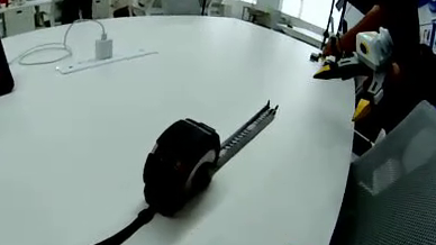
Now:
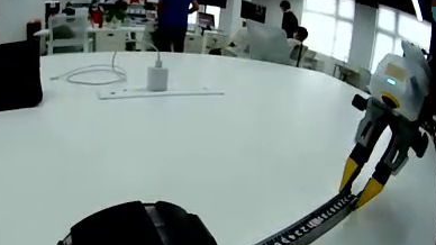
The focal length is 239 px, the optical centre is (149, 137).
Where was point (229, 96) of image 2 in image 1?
[161, 53]
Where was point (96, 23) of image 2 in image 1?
[2, 3]
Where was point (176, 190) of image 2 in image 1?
[160, 125]
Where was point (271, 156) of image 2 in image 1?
[210, 93]
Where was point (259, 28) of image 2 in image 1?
out of view
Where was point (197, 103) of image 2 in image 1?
[139, 64]
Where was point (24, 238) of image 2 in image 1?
[82, 183]
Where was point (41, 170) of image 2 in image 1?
[57, 136]
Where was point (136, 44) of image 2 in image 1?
[44, 16]
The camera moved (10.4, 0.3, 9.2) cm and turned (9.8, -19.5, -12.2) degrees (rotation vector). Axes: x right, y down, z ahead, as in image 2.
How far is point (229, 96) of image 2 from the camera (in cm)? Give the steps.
Match in image 1: (161, 53)
Lens distortion: too large to triangulate
Depth ~ 54.2 cm
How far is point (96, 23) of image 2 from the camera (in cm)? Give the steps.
Match in image 1: (2, 3)
Lens distortion: too large to triangulate
Depth ~ 341.1 cm
